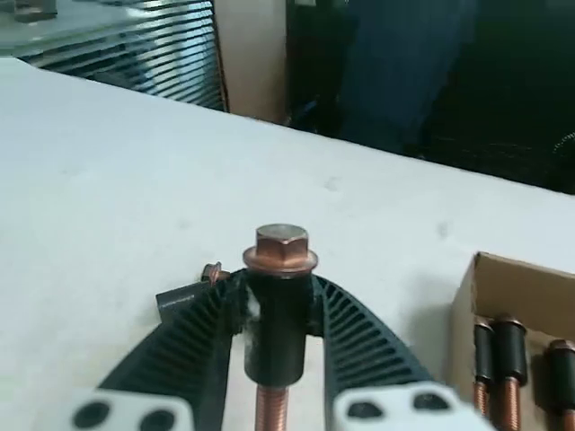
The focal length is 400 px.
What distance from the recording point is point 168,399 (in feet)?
0.245

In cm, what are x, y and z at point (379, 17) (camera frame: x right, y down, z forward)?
(9.4, -22.2, 45.6)

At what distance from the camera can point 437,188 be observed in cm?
44.4

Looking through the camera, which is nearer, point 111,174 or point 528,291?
point 528,291

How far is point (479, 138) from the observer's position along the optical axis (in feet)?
1.842

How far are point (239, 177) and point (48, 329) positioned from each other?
236 millimetres

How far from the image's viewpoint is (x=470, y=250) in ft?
1.153

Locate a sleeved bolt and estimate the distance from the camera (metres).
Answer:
(274, 328), 0.113 metres

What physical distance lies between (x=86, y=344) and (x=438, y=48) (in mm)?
419

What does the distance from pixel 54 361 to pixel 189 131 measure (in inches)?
14.32

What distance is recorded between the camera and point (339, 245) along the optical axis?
34.7 centimetres

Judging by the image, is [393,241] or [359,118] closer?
[393,241]

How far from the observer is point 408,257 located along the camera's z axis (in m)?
0.339

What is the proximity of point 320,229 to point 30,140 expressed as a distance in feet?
1.249

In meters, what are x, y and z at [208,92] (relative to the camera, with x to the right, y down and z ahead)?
(-0.231, -0.327, 1.080)

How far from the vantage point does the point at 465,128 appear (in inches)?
21.60

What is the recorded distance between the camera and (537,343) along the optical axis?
255mm

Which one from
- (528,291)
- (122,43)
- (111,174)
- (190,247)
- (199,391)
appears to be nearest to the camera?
(199,391)
